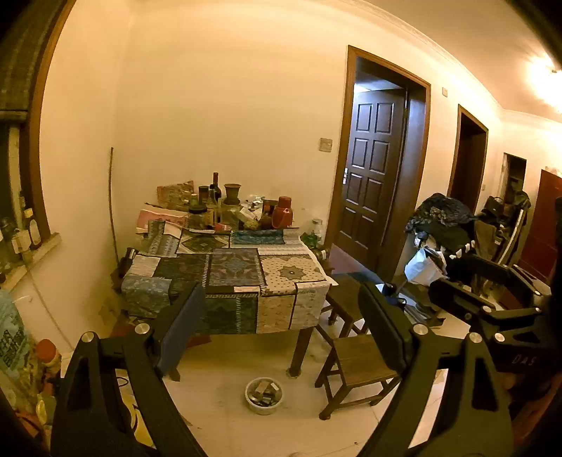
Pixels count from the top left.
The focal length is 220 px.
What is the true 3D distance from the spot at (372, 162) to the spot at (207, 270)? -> 190.6 cm.
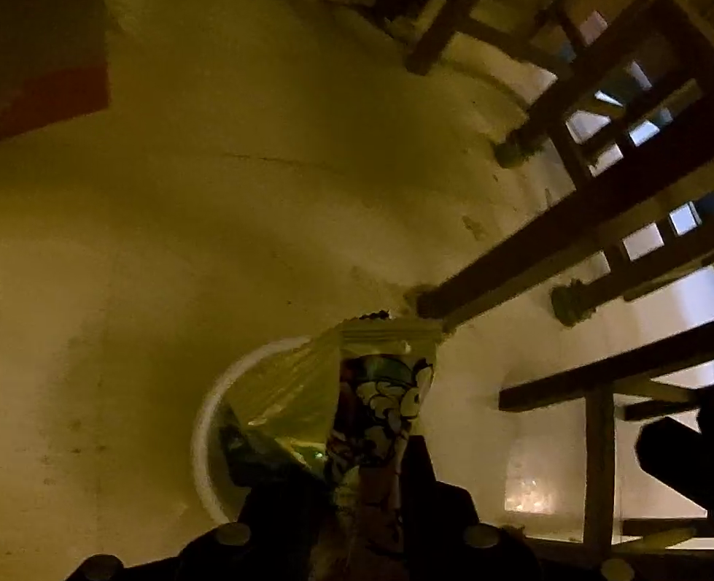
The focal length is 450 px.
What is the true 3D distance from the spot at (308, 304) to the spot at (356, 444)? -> 40.6 cm.
